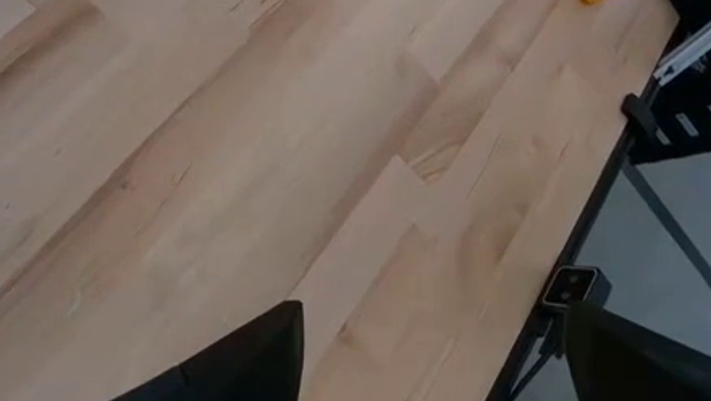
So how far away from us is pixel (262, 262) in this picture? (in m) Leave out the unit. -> 0.369
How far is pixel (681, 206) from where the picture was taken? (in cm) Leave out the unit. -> 196.0
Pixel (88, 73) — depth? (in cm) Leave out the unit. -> 33.9
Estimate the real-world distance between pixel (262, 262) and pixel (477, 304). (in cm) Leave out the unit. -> 19.4
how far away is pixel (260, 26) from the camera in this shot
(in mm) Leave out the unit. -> 394
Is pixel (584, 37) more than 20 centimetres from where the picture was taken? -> Yes
